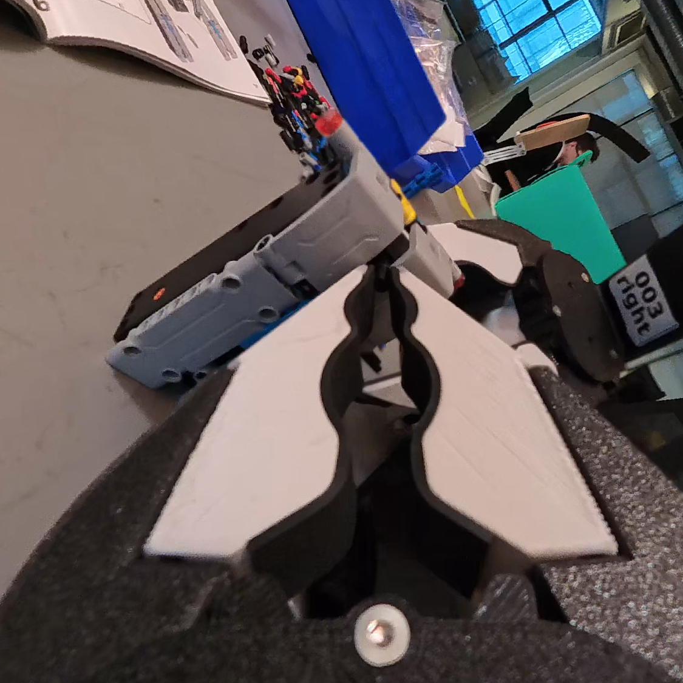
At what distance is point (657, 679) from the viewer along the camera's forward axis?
0.154ft

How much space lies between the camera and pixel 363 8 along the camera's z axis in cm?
48.9

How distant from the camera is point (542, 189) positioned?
4.441 feet

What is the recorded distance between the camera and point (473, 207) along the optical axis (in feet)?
3.571

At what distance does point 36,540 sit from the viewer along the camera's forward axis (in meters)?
0.145

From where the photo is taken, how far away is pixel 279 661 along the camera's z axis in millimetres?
52

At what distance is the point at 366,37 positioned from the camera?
1.624ft

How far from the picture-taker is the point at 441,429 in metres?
0.081
